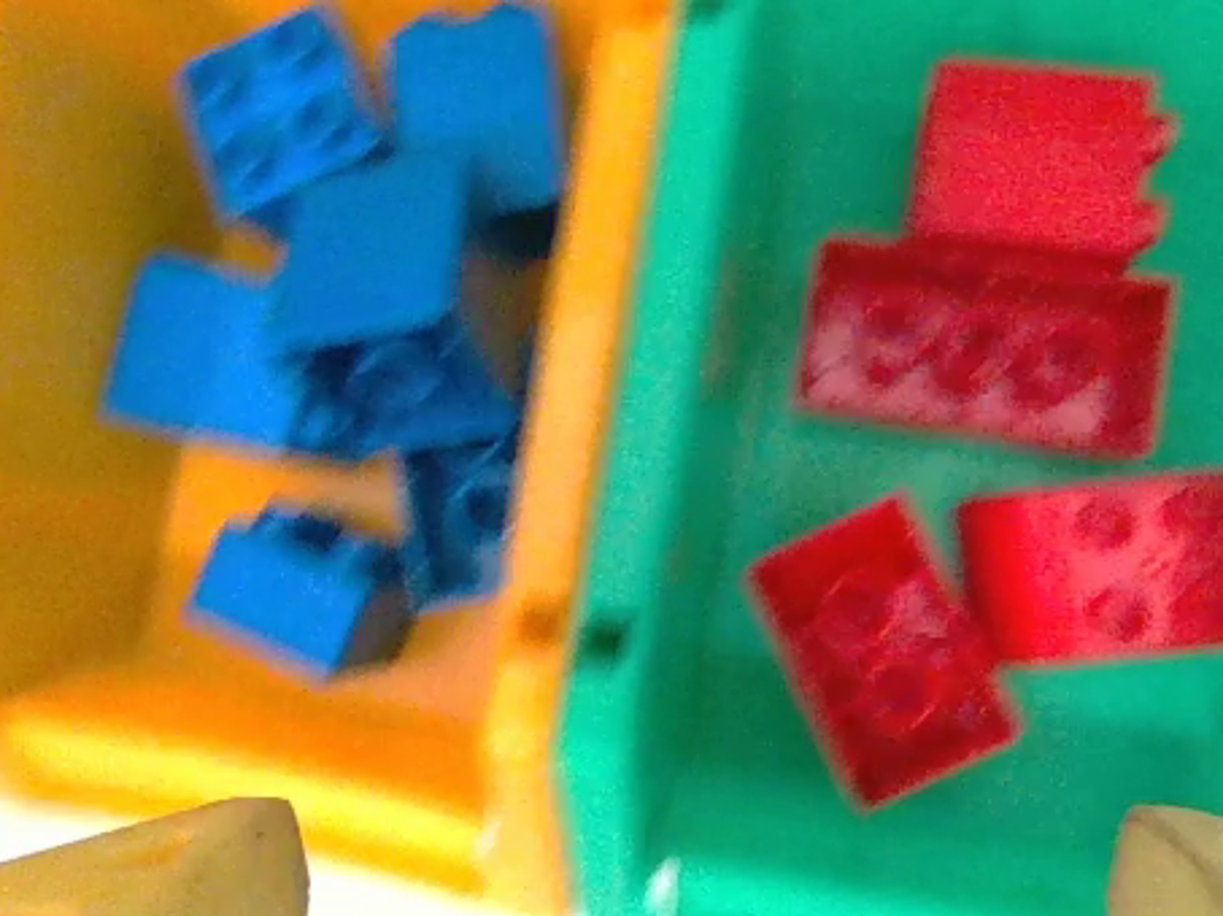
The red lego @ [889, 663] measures 3.4 cm across.
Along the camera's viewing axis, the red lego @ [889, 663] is 18.8 cm out.
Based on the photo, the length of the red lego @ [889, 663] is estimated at 4.8 cm.
